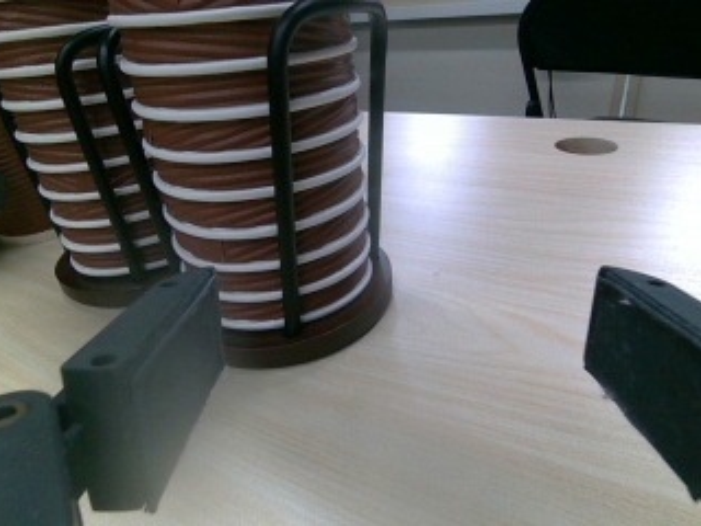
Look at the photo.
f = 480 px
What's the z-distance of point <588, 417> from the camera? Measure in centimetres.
16.1 cm
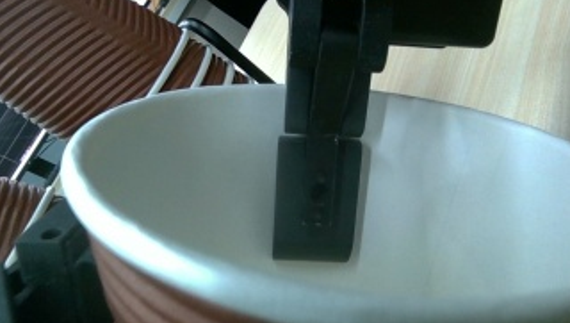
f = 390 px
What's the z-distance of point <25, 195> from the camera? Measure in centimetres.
17.3 cm
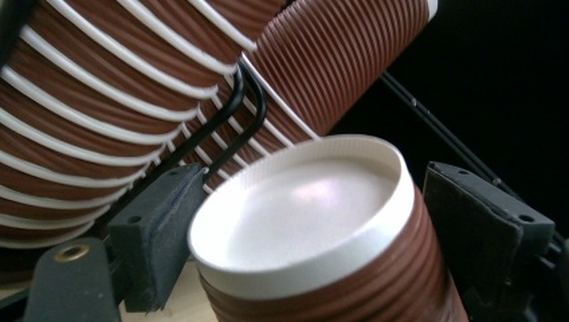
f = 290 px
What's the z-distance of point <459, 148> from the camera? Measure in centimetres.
101.5 cm
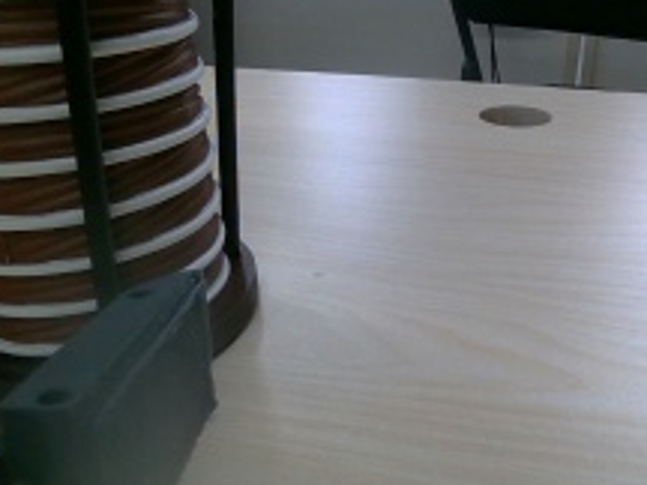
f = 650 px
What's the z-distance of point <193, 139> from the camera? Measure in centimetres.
20.9 cm
